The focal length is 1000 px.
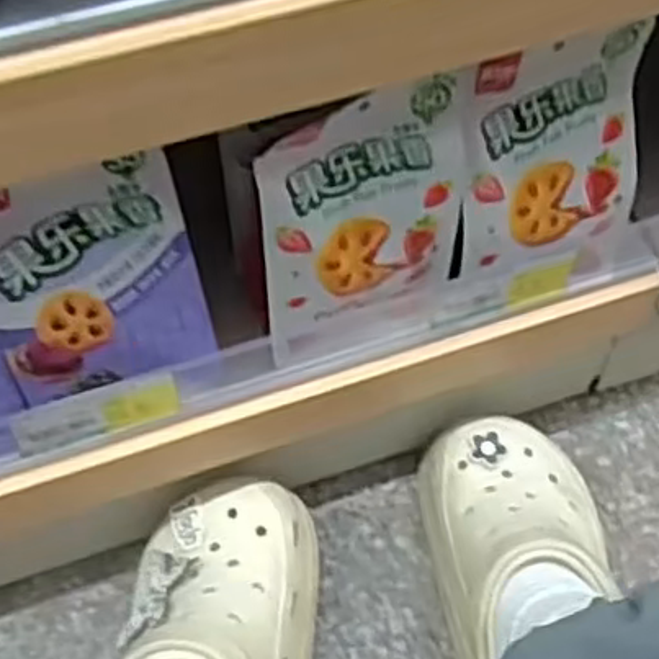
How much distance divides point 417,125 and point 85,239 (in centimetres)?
15.4

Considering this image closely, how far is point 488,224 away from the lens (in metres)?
0.493

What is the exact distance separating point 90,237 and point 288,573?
228 millimetres

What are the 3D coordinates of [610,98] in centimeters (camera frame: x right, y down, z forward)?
(13.5, -11.0, 49.1)

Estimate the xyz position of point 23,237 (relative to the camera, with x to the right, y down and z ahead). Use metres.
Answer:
(-0.130, -0.039, 0.426)

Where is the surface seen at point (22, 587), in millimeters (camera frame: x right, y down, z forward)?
(-194, 163, 619)

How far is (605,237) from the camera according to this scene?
1.771 ft

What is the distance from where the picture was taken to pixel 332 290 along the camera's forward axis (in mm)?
488

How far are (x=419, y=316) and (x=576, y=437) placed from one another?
0.220m

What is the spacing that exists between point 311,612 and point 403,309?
19.1 centimetres

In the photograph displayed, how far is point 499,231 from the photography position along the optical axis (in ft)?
1.631

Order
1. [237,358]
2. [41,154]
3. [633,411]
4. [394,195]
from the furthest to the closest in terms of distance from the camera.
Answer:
[633,411] > [237,358] > [394,195] > [41,154]

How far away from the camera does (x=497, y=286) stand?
52.0cm

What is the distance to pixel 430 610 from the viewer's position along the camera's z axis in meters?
0.608

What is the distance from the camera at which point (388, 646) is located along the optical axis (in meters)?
0.594

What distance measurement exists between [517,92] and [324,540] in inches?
12.17

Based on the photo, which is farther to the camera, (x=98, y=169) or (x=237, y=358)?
(x=237, y=358)

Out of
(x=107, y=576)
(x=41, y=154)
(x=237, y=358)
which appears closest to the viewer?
(x=41, y=154)

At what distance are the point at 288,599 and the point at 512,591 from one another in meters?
0.125

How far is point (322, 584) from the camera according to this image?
615 millimetres

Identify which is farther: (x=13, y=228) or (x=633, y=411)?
(x=633, y=411)

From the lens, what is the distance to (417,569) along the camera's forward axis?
0.624 m

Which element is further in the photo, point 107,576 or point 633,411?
point 633,411
